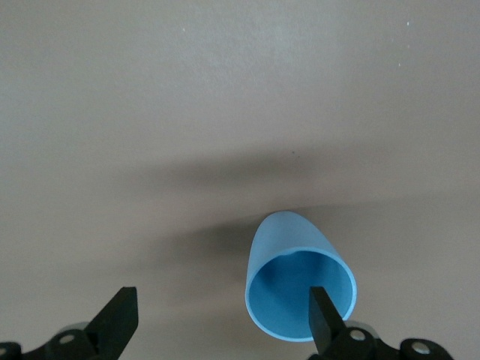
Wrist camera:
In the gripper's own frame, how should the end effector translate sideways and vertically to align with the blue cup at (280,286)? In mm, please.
right 45; down 39
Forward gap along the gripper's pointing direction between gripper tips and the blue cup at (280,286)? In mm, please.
92
